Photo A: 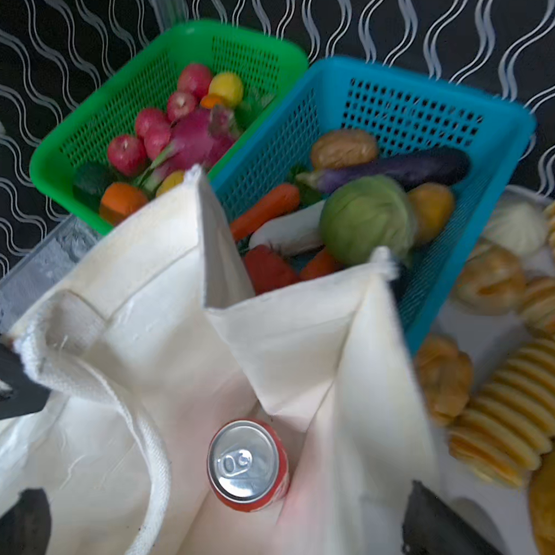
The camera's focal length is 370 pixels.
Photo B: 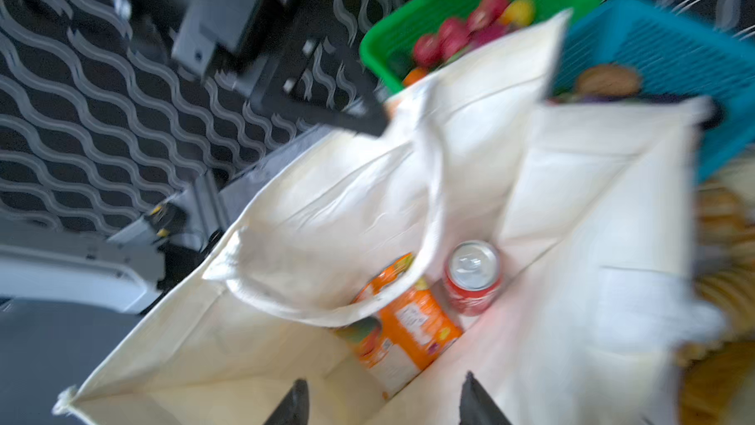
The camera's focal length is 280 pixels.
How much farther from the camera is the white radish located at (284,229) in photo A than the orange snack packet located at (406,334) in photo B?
10.1 cm

